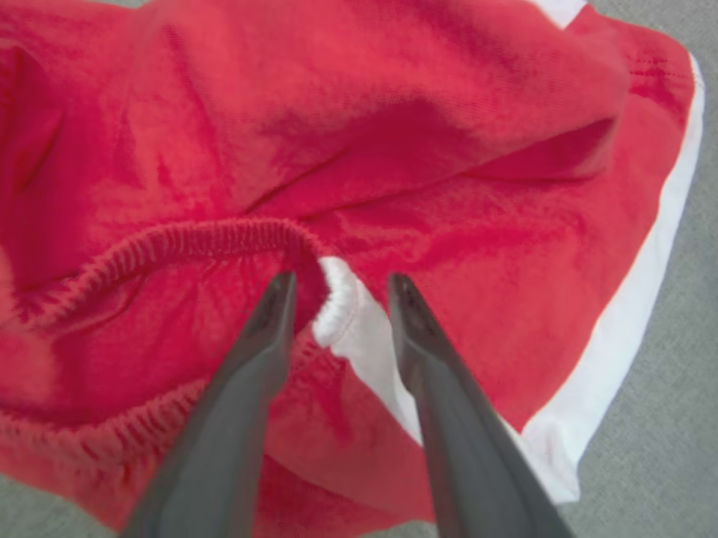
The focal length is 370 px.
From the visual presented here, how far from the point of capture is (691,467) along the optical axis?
5.50 inches

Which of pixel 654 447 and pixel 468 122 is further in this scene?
pixel 654 447

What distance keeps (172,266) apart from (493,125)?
108mm

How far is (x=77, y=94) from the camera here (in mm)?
112

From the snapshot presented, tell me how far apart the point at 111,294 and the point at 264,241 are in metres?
0.049

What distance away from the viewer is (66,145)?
112 mm

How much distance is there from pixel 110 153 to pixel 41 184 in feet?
0.076

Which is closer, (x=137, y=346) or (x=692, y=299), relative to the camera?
(x=137, y=346)

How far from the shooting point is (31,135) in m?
0.107

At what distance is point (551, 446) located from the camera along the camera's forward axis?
4.98 inches

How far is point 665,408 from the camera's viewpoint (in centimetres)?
13.9

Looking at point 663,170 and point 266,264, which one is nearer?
point 266,264

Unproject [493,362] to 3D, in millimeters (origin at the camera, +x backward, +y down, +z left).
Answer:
(-124, 31, -45)

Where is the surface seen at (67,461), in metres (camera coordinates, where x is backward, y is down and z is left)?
(-0.098, 0.054, 0.081)

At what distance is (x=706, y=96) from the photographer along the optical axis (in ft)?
0.517

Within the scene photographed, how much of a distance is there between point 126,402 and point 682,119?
0.235m

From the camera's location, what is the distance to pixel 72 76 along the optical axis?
0.112m

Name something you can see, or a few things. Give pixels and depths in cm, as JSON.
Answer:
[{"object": "elastic waistband", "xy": [174, 242], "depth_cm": 11.0}]
